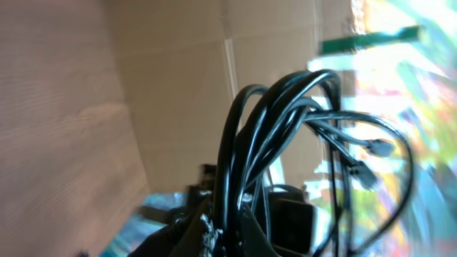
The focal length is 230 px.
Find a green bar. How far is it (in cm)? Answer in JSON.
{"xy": [345, 45], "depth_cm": 77.8}
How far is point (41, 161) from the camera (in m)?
0.55
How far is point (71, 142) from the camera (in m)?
0.64
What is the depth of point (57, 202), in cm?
58.3
